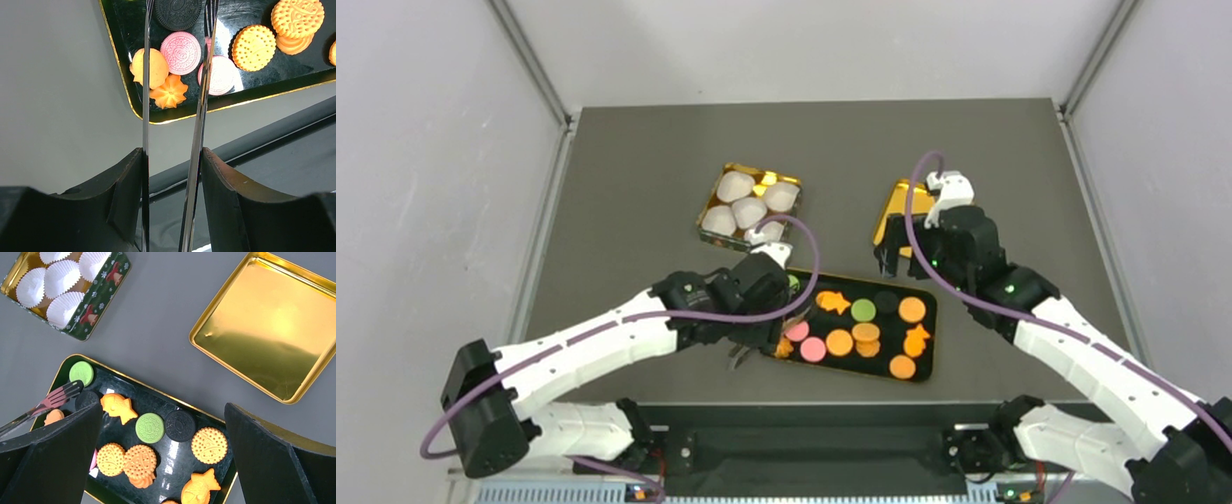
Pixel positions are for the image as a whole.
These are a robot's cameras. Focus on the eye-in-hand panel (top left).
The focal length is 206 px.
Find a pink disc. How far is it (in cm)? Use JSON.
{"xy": [180, 52], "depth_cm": 21.8}
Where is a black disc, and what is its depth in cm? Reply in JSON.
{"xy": [177, 13], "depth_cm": 21.1}
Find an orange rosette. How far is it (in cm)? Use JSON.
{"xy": [169, 90], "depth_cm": 22.7}
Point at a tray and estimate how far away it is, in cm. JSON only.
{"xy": [125, 26], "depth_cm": 21.1}
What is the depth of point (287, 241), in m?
0.04
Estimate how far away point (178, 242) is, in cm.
32.3
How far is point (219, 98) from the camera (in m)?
0.24
